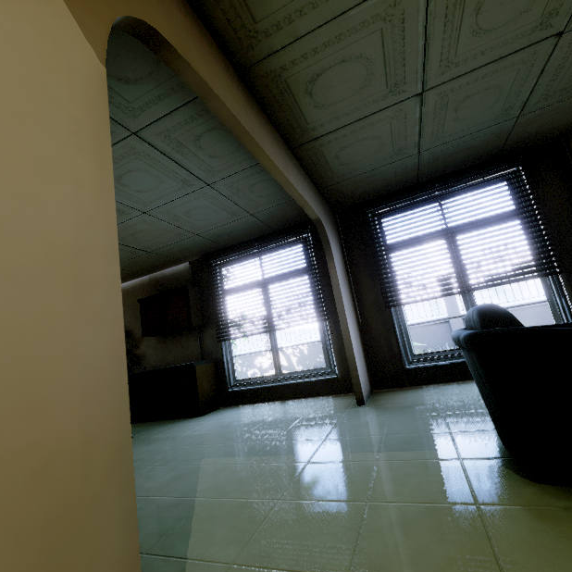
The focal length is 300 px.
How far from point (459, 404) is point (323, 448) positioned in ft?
4.94

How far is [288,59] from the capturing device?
6.92 ft

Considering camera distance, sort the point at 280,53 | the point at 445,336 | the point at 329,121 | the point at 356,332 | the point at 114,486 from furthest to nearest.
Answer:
the point at 445,336 > the point at 356,332 > the point at 329,121 > the point at 280,53 > the point at 114,486

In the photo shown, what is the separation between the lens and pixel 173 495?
1998 millimetres

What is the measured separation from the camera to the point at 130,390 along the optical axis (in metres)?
5.29

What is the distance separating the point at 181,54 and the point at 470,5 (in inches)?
75.9

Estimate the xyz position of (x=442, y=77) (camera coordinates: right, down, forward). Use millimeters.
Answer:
(1317, -1749, 2505)

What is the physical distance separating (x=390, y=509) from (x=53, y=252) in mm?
1726

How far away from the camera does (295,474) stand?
6.54ft

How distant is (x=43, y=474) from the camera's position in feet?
1.87

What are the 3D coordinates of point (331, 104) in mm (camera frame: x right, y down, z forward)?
(397, -1570, 2575)

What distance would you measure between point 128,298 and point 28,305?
6.46 metres

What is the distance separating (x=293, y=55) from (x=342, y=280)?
2675 mm

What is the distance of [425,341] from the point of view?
974 centimetres

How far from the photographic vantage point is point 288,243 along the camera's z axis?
16.4 ft

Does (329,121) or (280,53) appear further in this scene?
(329,121)

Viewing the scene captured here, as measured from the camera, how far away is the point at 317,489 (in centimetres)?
174

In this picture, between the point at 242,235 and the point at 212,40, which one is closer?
the point at 212,40

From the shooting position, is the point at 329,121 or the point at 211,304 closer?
the point at 329,121

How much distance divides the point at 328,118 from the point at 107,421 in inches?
113

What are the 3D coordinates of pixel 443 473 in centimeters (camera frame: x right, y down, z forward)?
(89, 106, 167)

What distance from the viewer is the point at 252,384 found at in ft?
16.4

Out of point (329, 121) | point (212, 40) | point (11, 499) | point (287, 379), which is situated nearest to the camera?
point (11, 499)
